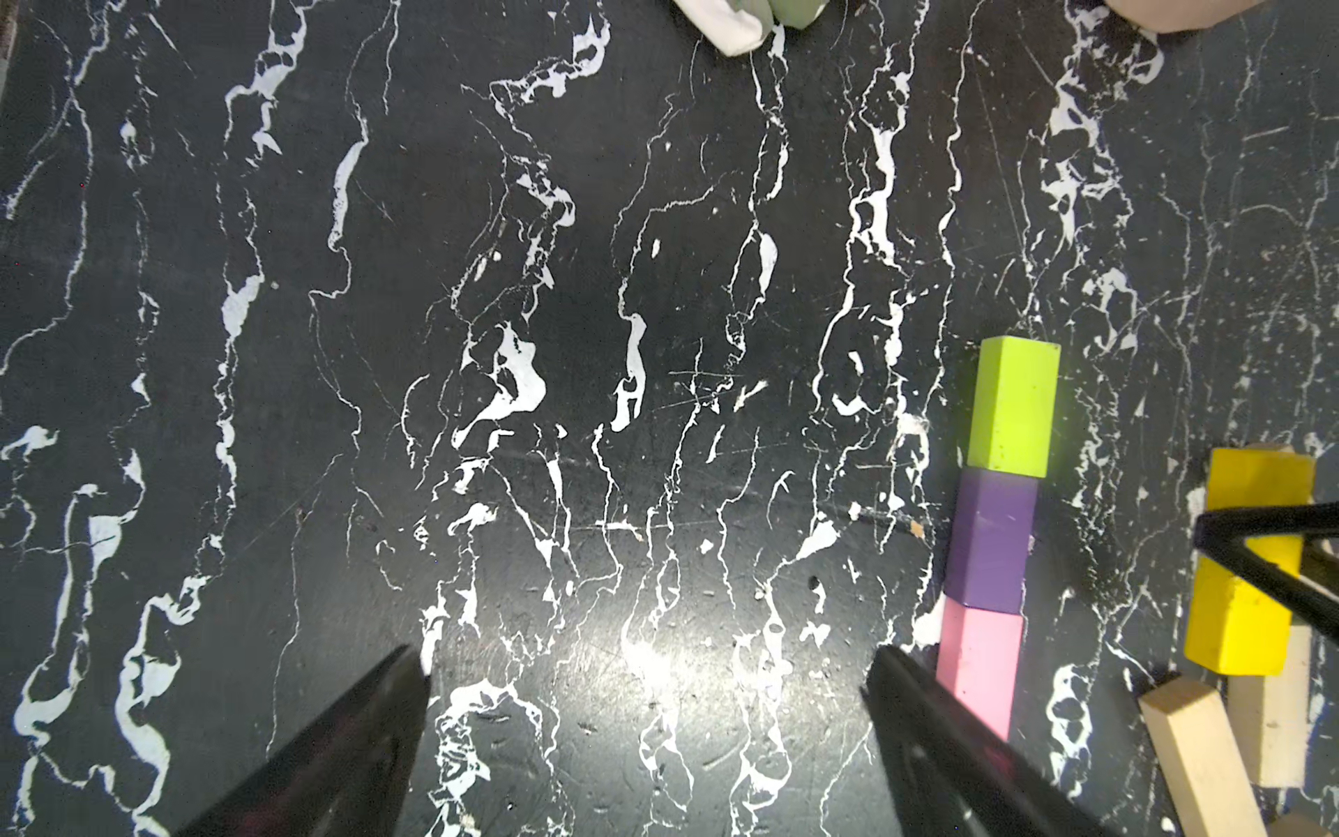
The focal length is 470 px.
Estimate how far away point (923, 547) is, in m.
0.232
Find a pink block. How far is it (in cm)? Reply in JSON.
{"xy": [983, 635], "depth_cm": 21.8}
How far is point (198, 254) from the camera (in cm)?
20.9
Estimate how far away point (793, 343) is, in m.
0.228
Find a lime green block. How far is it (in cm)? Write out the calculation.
Location: (1020, 364)
Edges: (1005, 471), (1022, 338)
Span in pixels = √((1022 − 1005)² + (471 − 338)²) = 134 px
Real span ≈ 6.0 cm
Distance from the camera = focal length × real span ÷ span in pixels = 470 × 6.0 ÷ 134 = 21.0 cm
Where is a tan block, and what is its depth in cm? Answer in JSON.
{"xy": [1183, 710], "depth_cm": 22.6}
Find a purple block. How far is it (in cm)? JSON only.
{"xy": [997, 498], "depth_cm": 21.9}
